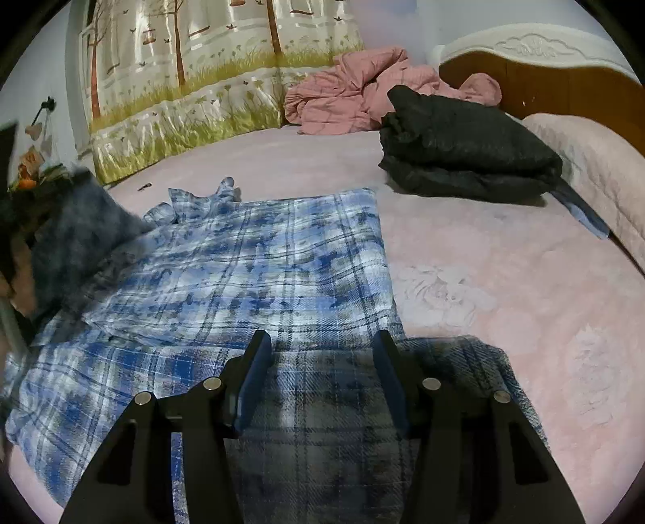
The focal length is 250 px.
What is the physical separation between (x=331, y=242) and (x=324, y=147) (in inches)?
19.19

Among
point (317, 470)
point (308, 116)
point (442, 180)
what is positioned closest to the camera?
point (317, 470)

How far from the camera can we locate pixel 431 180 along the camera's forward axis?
0.274 meters

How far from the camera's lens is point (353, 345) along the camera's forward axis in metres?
0.128

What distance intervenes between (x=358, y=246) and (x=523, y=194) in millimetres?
255

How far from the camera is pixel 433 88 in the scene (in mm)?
553

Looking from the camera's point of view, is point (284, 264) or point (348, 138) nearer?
point (284, 264)

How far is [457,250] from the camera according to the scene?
211 millimetres

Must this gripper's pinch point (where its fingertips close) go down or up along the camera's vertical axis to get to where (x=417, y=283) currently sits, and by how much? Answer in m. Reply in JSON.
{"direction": "up", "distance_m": 0.029}

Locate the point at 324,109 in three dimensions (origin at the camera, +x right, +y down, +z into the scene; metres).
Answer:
(0.009, -0.600, 0.774)

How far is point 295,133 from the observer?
0.821 metres

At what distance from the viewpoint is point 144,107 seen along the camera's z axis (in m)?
0.768

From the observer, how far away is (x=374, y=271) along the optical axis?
6.53 inches

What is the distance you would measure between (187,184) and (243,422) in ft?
1.985

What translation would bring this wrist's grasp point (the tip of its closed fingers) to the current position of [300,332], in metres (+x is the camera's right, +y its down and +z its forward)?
(-0.014, -0.002, 0.013)

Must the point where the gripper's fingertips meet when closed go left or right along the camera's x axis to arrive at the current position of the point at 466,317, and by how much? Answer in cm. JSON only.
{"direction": "right", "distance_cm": 9.9}

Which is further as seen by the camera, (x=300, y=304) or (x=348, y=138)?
(x=348, y=138)

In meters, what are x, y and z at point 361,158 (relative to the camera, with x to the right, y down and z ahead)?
(0.083, -0.240, 0.480)

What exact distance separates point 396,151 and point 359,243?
0.550 ft

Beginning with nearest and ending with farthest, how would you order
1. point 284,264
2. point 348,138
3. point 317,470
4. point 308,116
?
1. point 317,470
2. point 284,264
3. point 348,138
4. point 308,116

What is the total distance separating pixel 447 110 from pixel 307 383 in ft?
1.326

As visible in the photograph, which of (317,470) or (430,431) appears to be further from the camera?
(317,470)

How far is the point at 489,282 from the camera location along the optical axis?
0.568 feet

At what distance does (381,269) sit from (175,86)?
1.321 m

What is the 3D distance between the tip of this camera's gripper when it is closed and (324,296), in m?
0.041

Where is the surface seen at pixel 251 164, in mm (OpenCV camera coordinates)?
(-171, -263, 548)

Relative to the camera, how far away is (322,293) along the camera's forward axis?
168mm
